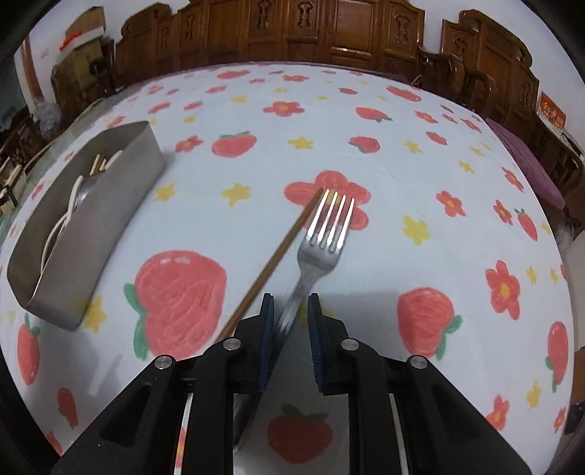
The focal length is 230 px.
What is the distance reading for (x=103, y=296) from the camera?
12.8 centimetres

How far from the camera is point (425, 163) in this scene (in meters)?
0.21

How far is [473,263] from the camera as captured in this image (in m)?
0.14

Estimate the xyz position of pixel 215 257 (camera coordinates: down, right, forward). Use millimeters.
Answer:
(7, -51, 148)

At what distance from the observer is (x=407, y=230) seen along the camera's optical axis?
0.523 ft

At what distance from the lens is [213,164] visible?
0.663ft

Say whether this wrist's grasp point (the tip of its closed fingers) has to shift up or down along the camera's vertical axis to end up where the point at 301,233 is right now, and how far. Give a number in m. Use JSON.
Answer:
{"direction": "up", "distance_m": 0.045}

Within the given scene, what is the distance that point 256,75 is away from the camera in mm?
379

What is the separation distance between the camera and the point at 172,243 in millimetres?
154

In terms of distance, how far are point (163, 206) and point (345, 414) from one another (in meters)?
0.21

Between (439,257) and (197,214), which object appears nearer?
(439,257)

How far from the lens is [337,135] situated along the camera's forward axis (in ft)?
0.75

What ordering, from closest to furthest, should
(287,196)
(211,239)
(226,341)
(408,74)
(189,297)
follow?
(226,341)
(189,297)
(211,239)
(287,196)
(408,74)

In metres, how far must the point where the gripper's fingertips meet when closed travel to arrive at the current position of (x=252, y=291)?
0.03

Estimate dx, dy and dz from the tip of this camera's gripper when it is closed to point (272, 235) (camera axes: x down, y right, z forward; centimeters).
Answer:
(-4.4, -1.4, 2.8)

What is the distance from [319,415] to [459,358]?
0.10 meters

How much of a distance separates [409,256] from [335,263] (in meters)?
0.06

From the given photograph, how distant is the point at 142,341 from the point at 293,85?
1.397 ft

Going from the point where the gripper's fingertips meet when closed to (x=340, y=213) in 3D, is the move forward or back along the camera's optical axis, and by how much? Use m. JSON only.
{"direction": "forward", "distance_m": 0.037}

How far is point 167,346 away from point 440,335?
17.4 centimetres

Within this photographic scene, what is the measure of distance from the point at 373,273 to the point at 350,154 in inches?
5.12

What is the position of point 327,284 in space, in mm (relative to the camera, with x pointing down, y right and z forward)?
(24, 23, 137)

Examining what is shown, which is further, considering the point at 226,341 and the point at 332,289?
the point at 332,289

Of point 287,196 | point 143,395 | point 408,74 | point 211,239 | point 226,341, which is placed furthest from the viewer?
point 408,74

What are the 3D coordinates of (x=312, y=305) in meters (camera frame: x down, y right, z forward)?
(0.030, 0.011, 0.111)

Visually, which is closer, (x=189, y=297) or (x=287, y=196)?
(x=189, y=297)

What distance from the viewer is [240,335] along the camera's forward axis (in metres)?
0.09
